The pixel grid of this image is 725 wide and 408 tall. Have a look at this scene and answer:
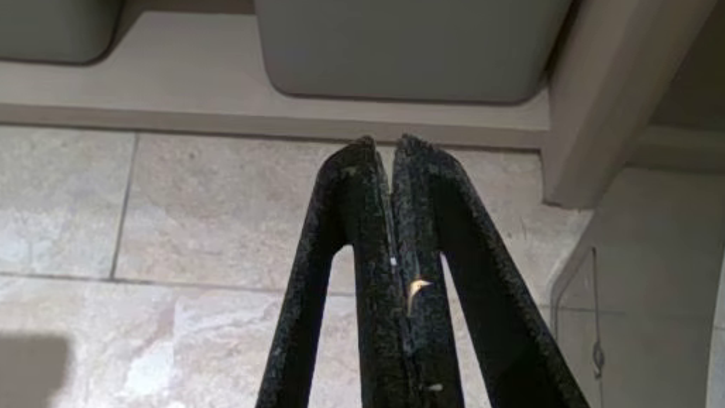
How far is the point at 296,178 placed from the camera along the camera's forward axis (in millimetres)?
777

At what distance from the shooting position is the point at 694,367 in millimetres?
417

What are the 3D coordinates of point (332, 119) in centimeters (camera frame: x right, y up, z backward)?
(-2.6, 7.1, -76.3)

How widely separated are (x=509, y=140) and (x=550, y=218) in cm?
7.3

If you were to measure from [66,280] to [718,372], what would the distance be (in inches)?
20.51

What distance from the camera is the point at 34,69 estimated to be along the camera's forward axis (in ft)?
2.524

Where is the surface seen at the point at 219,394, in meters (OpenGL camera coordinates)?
(-0.109, -0.144, -0.688)

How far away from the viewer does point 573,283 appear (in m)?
0.650

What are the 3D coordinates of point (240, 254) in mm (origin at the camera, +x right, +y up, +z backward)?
(-100, -41, -741)

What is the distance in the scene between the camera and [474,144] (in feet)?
2.589

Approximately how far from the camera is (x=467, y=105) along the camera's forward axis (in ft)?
2.514

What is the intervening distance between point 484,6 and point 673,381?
0.311 metres

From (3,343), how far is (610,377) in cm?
45.2

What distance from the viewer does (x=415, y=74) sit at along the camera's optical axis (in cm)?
72.7

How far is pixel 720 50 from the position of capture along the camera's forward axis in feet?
1.486

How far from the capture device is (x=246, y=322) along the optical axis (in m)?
0.715
